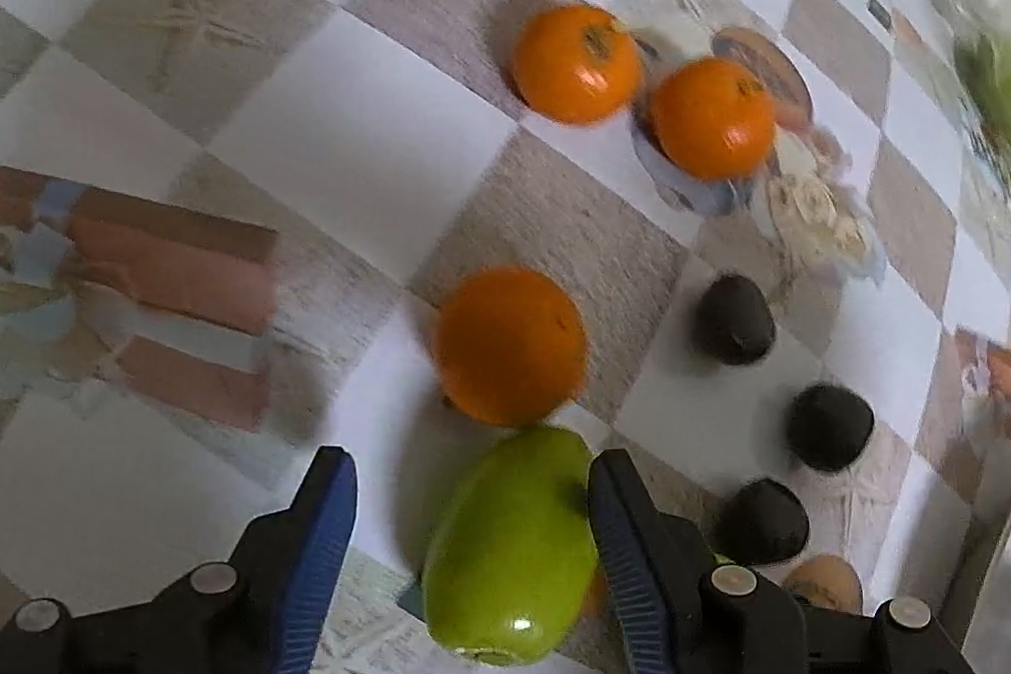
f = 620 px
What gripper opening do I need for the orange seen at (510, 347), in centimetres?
about 3.5cm
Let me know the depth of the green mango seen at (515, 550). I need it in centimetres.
about 11.7cm
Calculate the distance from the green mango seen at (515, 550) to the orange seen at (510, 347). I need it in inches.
about 1.7in
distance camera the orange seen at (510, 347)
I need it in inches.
about 5.1in
